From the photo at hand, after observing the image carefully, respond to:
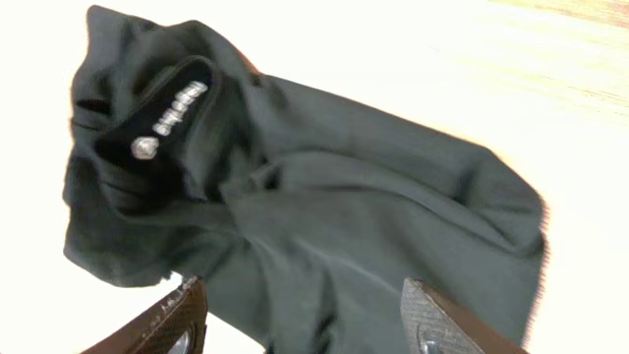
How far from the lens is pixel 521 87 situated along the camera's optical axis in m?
0.195

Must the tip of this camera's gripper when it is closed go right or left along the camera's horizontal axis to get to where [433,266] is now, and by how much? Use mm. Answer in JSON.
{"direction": "right", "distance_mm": 75}

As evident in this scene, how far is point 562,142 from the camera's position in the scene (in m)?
0.188

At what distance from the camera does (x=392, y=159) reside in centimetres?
21.9

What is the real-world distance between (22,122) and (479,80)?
0.457 m

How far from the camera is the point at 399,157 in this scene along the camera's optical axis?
0.217 meters

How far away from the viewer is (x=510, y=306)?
188 mm

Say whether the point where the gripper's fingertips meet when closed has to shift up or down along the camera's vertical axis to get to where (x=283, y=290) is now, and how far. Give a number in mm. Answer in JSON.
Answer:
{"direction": "down", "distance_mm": 47}

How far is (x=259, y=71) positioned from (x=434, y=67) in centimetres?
13.1

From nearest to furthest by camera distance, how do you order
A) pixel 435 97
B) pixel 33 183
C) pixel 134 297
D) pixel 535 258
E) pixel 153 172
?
pixel 535 258 < pixel 435 97 < pixel 153 172 < pixel 134 297 < pixel 33 183

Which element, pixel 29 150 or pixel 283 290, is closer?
pixel 283 290

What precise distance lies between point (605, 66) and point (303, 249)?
0.209 meters

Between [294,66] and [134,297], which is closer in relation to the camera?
[294,66]

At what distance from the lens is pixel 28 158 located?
35.1cm

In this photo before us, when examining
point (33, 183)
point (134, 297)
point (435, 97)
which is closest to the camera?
point (435, 97)

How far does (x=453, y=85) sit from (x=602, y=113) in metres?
0.082

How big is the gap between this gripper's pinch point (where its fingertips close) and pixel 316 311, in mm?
140

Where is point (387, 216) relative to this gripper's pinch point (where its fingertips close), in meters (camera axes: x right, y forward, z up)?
(0.048, 0.107, 0.009)

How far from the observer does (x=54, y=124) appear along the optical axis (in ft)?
1.103

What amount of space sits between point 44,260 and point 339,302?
0.335 metres

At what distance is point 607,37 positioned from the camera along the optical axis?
7.10 inches

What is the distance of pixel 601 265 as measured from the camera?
0.597ft

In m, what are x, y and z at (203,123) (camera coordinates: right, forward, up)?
(-0.076, 0.225, 0.037)

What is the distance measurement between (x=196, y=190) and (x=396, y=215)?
0.476 ft

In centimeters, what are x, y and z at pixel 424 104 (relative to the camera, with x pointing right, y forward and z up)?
(7.6, 21.3, 4.8)

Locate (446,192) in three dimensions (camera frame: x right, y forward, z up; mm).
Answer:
(87, 205, -10)

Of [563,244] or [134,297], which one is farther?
[134,297]
